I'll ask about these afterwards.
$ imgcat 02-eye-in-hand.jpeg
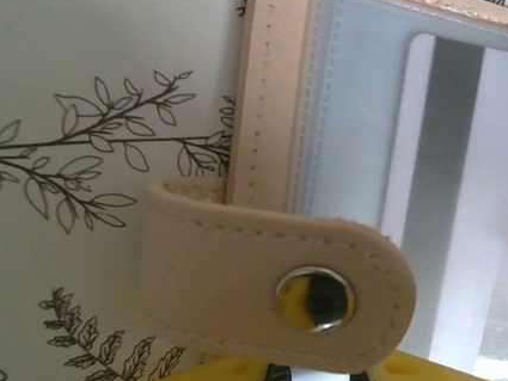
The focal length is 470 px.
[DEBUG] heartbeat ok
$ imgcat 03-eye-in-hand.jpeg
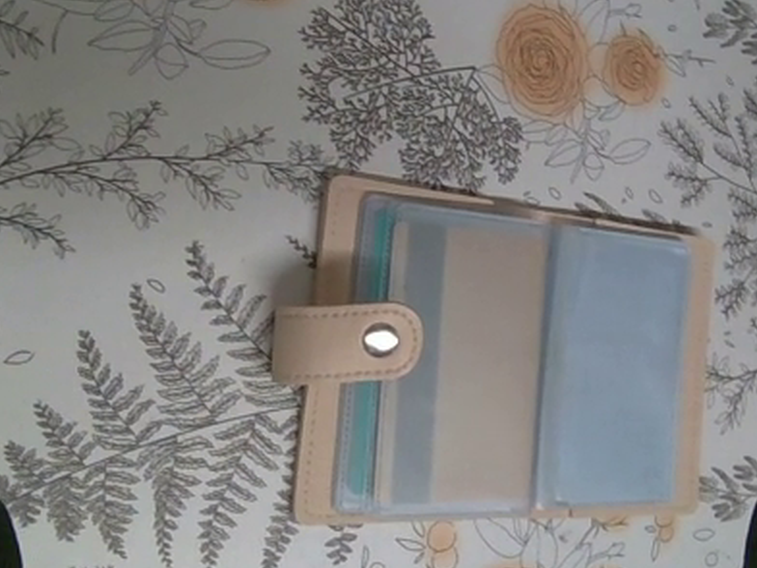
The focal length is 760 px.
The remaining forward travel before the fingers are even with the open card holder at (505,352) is 136 millimeters.
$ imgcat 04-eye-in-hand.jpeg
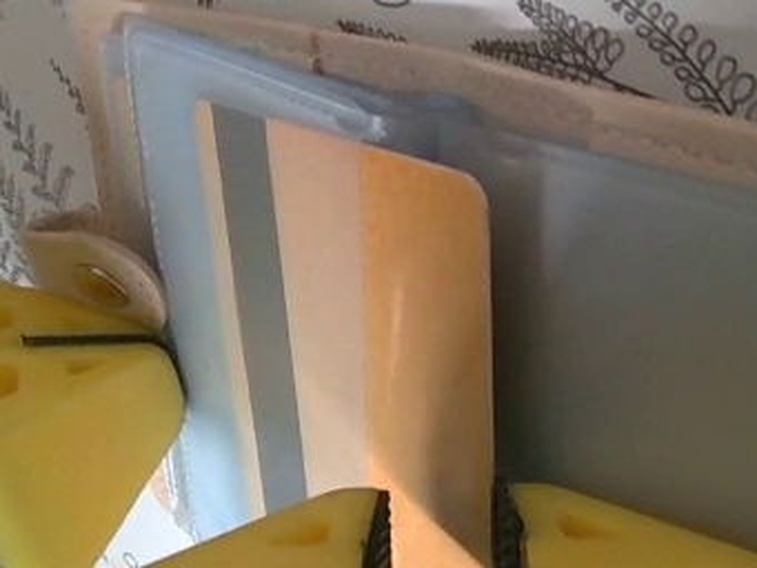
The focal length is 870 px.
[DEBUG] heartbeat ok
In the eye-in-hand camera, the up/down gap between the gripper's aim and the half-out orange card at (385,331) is 14 millimeters up.
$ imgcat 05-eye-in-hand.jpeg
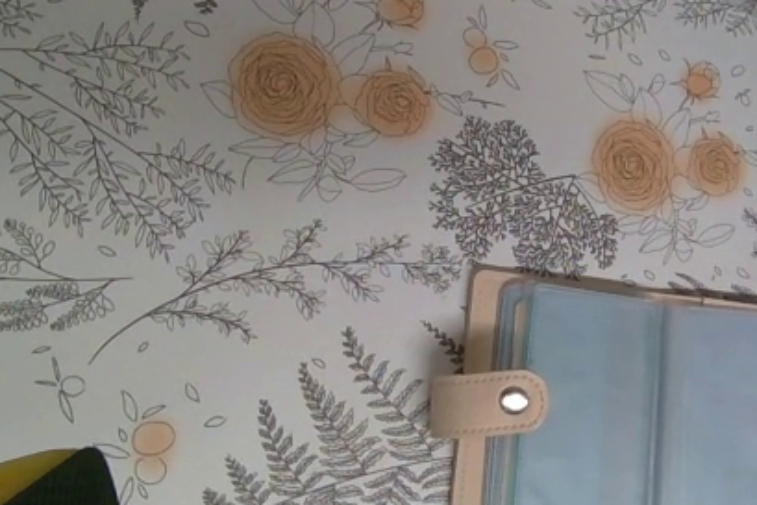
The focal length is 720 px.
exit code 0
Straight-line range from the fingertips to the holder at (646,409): 205 millimeters.
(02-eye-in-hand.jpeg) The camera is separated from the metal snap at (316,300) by 56 millimeters.
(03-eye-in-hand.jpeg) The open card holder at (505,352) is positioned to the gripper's right.
